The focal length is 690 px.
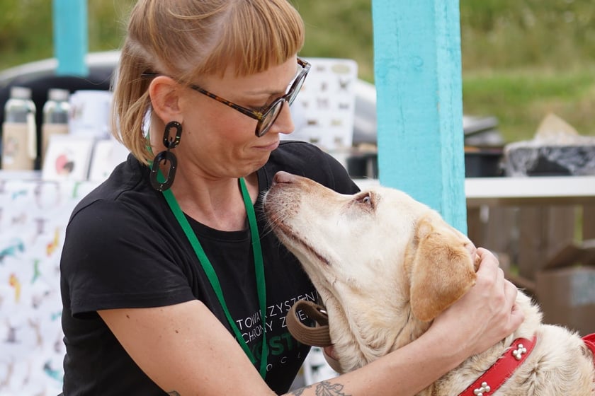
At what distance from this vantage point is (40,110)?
5.22 m

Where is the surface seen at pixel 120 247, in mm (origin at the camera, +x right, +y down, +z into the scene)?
(-448, 124, 1749)

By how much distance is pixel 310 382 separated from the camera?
338cm

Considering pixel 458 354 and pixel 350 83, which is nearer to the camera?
pixel 458 354

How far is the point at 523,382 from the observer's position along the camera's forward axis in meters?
1.85

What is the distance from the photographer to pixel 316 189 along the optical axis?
222cm

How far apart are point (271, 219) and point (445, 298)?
0.62 metres

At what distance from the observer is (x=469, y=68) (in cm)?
1442

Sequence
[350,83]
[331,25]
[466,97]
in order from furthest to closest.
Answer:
[331,25] → [466,97] → [350,83]

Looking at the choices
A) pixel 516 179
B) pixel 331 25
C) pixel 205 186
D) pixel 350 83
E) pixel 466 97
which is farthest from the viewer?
pixel 331 25

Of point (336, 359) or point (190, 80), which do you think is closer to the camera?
point (190, 80)

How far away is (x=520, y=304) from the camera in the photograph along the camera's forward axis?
2.00 m

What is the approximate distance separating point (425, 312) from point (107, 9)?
16.6m

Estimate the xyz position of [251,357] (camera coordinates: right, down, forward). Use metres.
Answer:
(-0.13, 0.46, 2.01)

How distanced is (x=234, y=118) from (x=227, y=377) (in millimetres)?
684

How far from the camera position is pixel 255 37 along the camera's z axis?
5.90 feet

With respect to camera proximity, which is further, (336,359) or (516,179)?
(516,179)

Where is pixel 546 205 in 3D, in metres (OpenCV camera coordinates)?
(1.74, 0.05, 4.84)

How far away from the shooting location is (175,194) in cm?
202

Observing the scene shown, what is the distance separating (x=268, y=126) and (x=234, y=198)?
14.0 inches

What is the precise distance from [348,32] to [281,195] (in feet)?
46.1

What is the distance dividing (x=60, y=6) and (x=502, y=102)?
9337mm

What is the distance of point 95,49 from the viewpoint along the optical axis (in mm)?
16141
